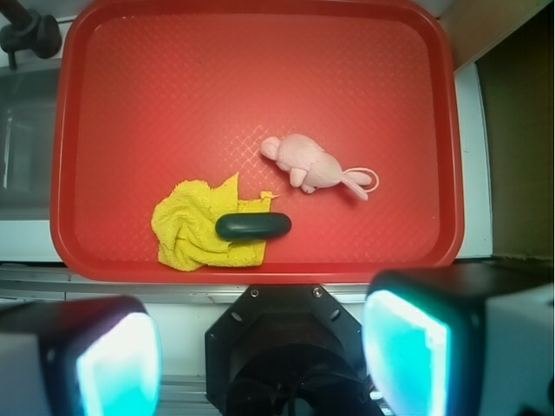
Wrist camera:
Give the depth of the plastic pickle at (252, 226) relative to the camera. Round it.

25 centimeters.

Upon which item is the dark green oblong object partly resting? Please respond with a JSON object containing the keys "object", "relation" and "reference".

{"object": "dark green oblong object", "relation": "partly on", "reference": "crumpled yellow item"}

Estimate the true distance between the pink plush toy at (313, 164) and the red tray at (261, 273). Round it.

11 centimeters.

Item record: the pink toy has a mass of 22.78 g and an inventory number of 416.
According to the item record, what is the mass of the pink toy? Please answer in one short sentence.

The pink toy has a mass of 22.78 g.

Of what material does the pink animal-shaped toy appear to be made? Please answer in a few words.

Soft plush fabric.

I'd like the distance from the camera to the red tray at (261, 273). Round it.

27 centimeters.

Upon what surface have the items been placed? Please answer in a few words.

A textured red tray.

Quick check: how far is the surface at (196, 89) from the plastic pickle at (252, 226)? Round it.

16 centimeters.

